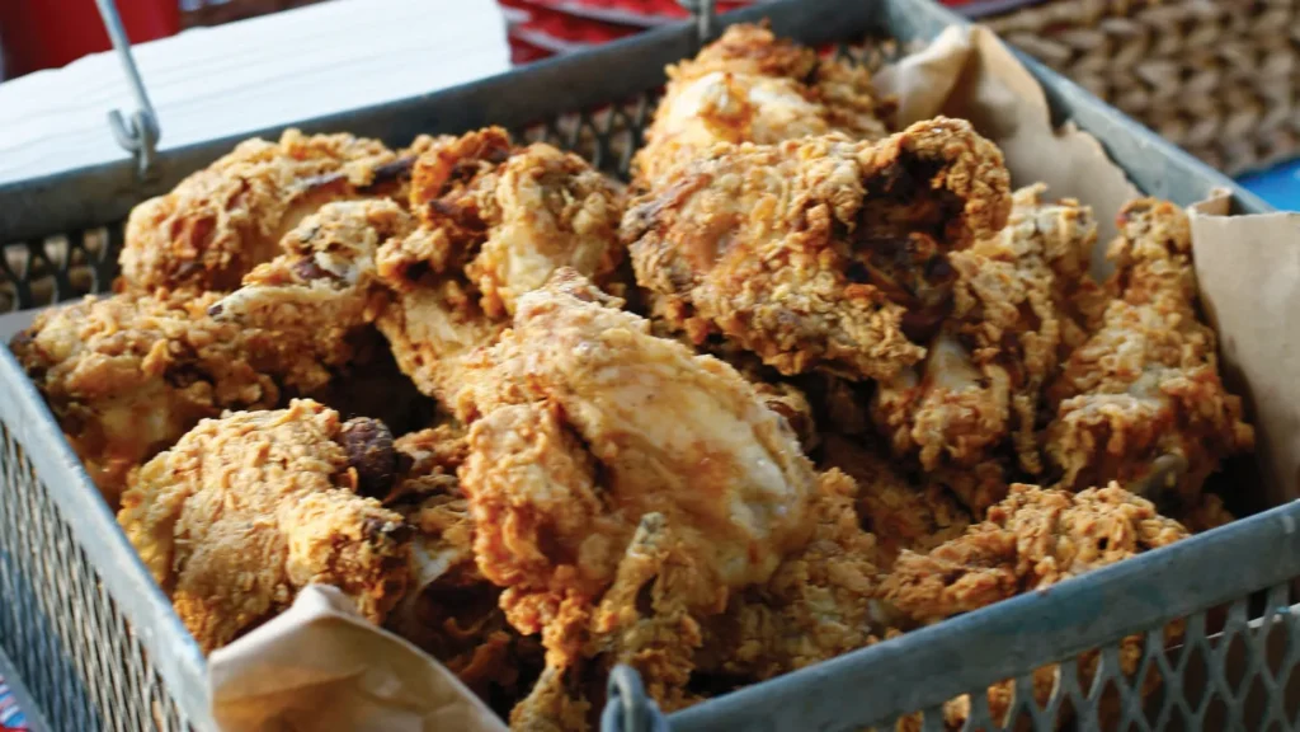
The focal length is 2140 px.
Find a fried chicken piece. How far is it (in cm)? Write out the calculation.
Location: (621, 484)
Edge pixels: (528, 294), (688, 699)
Apparent span = sqrt((688 - 528)^2 + (699 - 294)^2) = 435 px
Actual span: about 12.5 cm
Depth = focal length * actual span / apparent span = 2140 * 12.5 / 435 = 61.5 cm
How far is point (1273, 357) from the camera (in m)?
0.75
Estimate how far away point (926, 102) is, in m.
0.91
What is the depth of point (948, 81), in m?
0.91
